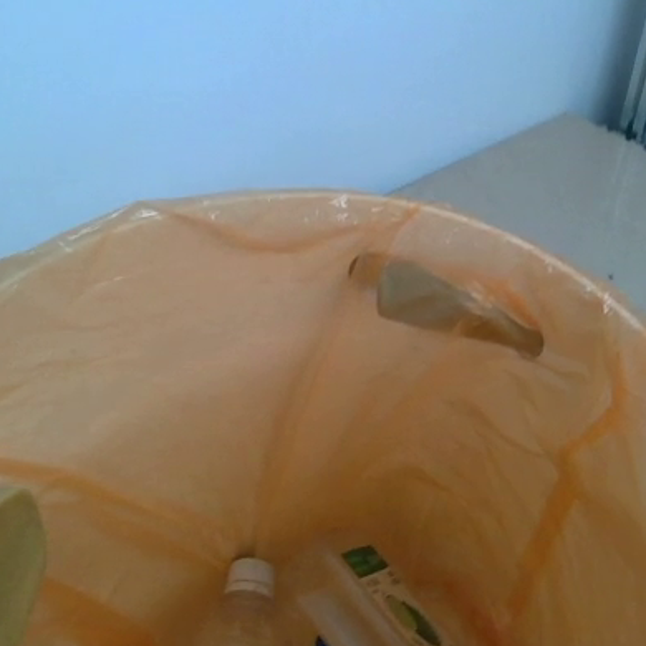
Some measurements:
Q1. If the bin seen at (158, 378) were nudged toward the picture's centre line, which way would it travel, left or right?
A) right
B) left
A1. A

Q2. Suppose the bin seen at (158, 378) gets nudged to the right in the picture; would it end up more centred?
A) no
B) yes
A2. B

